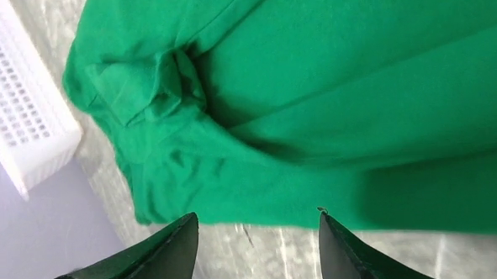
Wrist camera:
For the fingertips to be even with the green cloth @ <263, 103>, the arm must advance 6.4 centimeters.
